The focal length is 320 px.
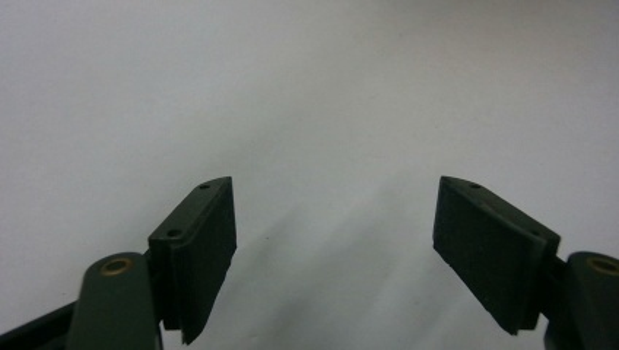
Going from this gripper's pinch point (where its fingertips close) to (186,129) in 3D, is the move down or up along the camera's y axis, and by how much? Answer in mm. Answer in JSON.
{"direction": "up", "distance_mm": 28}

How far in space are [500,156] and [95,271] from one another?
0.16 meters

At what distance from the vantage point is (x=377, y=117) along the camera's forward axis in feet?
0.51

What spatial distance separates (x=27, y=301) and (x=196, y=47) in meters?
0.14

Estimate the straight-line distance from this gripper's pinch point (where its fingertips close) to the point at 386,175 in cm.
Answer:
3.7

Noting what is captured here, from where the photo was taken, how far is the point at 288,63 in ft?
0.57

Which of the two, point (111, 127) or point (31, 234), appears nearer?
point (31, 234)

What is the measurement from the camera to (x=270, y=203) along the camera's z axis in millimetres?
133

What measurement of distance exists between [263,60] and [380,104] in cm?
6.9

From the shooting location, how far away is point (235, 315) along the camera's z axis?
0.364 ft

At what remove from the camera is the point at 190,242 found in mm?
66

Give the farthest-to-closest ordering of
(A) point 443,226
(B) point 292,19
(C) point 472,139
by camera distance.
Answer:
(B) point 292,19 > (C) point 472,139 > (A) point 443,226

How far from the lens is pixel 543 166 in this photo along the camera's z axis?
14.4 centimetres

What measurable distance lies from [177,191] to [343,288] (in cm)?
7.9

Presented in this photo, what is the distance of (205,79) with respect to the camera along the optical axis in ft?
0.55

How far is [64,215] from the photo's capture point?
0.421ft

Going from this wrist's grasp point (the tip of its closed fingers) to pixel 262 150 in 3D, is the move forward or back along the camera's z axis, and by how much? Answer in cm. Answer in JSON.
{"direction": "forward", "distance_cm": 3.3}

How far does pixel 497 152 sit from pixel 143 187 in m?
0.16

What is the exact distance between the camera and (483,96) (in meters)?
0.16

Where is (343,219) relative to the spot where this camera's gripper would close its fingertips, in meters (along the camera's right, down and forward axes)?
(0.004, 0.012, 0.017)

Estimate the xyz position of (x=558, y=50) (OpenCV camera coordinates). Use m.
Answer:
(0.147, -0.073, 0.184)

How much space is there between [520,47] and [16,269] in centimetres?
26.7

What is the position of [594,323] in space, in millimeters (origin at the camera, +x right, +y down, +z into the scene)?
(47, 24, 51)

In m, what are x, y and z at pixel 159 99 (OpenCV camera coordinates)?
(-0.075, -0.038, 0.160)

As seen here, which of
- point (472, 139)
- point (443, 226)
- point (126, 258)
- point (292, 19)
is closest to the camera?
point (126, 258)

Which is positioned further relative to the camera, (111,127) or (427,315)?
(111,127)

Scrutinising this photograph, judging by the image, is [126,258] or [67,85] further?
[67,85]
